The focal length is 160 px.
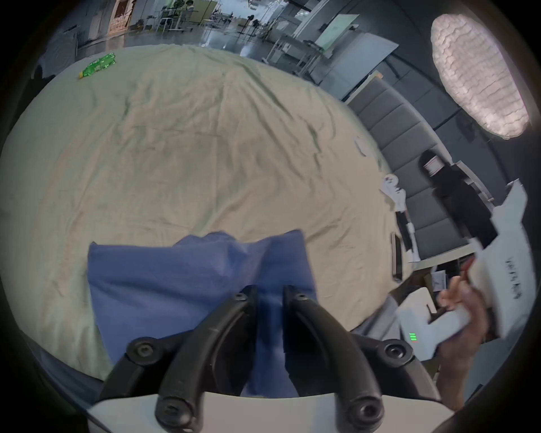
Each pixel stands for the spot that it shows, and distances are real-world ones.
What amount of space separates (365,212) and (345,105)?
0.985 m

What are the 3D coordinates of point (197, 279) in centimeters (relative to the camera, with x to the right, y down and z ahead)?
(-7.7, 6.5, 14.9)

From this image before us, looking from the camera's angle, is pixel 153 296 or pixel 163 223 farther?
pixel 163 223

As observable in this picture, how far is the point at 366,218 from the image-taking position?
0.385 metres

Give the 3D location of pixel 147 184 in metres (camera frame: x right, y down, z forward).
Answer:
(-0.168, -0.044, 0.174)

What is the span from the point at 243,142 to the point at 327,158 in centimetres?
24.2

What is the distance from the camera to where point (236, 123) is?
0.974 ft

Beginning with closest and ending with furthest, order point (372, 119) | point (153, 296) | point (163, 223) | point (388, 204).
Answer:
point (153, 296), point (163, 223), point (388, 204), point (372, 119)

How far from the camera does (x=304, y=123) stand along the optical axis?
0.432 metres

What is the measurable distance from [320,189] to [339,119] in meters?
0.548

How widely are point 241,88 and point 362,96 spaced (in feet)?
3.079

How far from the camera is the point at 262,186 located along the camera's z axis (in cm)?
26.2

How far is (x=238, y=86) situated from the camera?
368mm

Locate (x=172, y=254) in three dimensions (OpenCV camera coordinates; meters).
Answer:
(-0.106, 0.040, 0.149)

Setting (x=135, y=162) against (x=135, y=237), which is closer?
(x=135, y=237)

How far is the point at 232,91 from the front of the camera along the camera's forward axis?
13.53 inches

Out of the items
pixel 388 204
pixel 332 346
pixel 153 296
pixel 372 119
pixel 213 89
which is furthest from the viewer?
pixel 372 119

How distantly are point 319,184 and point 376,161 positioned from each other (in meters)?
0.539

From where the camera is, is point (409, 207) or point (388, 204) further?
point (409, 207)

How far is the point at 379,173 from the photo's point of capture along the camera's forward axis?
1.946 ft

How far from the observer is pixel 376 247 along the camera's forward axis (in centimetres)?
36.1

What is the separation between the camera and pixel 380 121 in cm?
69.9

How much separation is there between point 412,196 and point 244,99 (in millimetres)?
832
